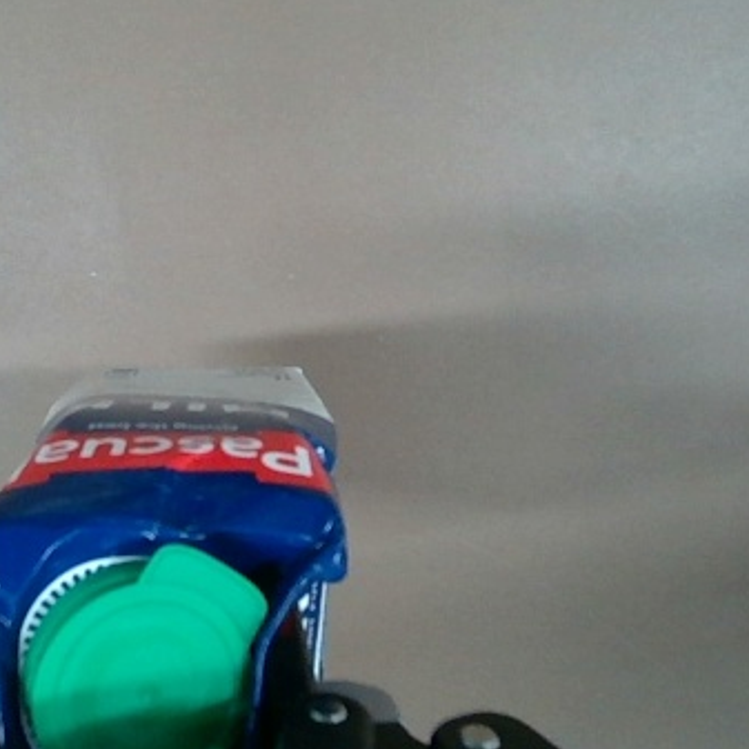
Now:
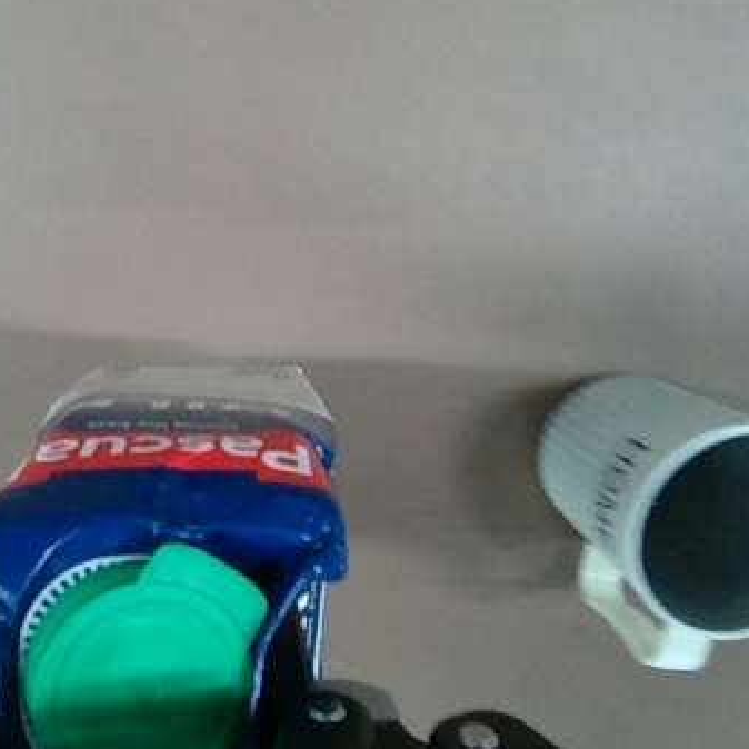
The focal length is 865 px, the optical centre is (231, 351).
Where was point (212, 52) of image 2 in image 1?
[581, 163]
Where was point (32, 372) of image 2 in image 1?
[462, 474]
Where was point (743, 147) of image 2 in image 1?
out of view
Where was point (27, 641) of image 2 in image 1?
on the gripper
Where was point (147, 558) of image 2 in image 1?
moved
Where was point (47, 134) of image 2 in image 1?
[448, 264]
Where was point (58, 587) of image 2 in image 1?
moved
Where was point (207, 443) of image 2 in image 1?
moved
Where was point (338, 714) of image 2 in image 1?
on the gripper
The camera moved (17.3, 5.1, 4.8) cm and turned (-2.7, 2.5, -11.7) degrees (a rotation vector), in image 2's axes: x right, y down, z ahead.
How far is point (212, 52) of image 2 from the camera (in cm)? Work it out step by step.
Same point in image 1: (581, 163)
Lens distortion: small
Corrected for the turn = (581, 163) rotated by (2.7, -2.5, 11.7) degrees = (576, 195)
Parallax in x = 576 - 212 = 364 px
Pixels from centre = 576 - 231 = 345 px
Depth = (focal length * move right - pixels from centre * move ahead) / parallax = (865 * 17.3 - 345 * 4.8) / 364 = (14964.5 - 1656) / 364 = 13308.5 / 364 = 36.6 cm
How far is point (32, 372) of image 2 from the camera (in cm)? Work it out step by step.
Same point in image 1: (462, 474)
Lens distortion: small
Corrected for the turn = (462, 474) rotated by (2.7, -2.5, 11.7) degrees = (396, 472)
Parallax in x = 396 - 32 = 364 px
Pixels from centre = 396 - 231 = 165 px
Depth = (focal length * move right - pixels from centre * move ahead) / parallax = (865 * 17.3 - 165 * 4.8) / 364 = (14964.5 - 792) / 364 = 14172.5 / 364 = 38.9 cm
